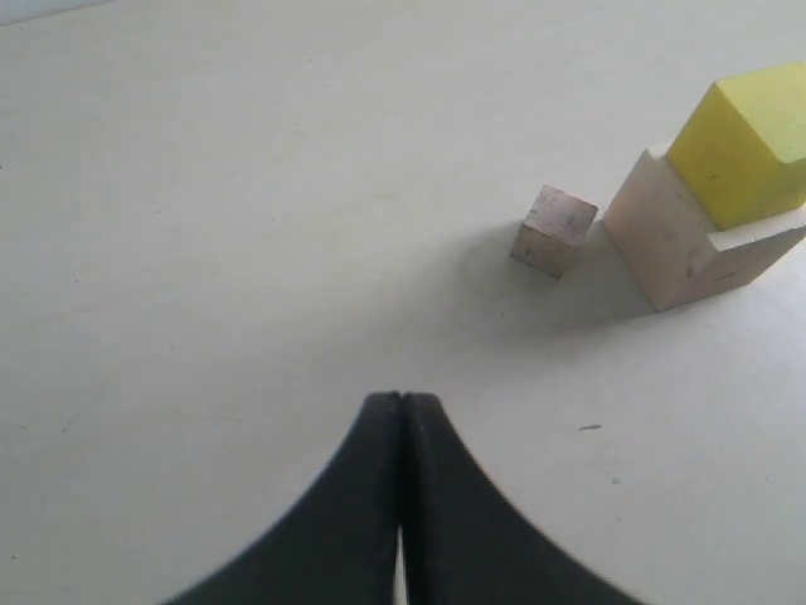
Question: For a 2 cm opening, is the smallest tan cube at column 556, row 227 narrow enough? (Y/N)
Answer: N

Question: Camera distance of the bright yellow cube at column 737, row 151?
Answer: 33 cm or so.

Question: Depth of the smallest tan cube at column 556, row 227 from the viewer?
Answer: I'd estimate 40 cm.

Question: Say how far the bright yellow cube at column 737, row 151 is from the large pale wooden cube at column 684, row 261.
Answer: ~8 cm

